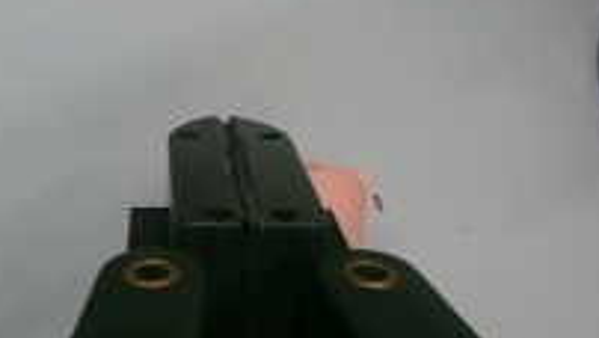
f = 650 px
Q: Along the viewing direction, how far away is the spot at pixel (292, 194)?
A: 4 inches
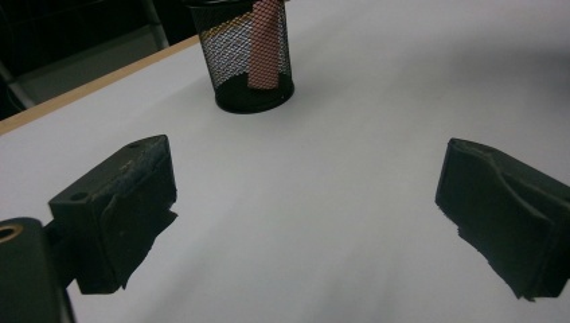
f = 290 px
Q: Along the viewing direction, how far away is the spot at pixel (124, 210)?
A: 3 inches
